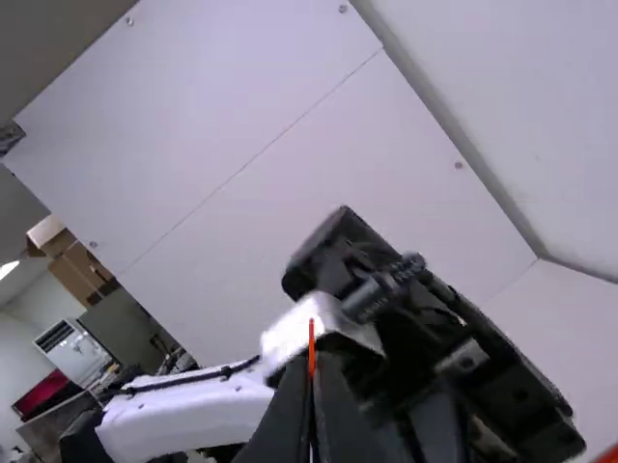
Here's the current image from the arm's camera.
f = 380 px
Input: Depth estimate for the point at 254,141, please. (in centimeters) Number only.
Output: 81.5
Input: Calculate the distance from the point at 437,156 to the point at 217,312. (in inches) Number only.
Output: 24.0
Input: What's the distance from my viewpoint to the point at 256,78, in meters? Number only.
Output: 0.795
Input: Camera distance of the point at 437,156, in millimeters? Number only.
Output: 846
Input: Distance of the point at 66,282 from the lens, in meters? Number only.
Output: 2.579
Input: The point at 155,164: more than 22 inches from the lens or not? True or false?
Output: True.
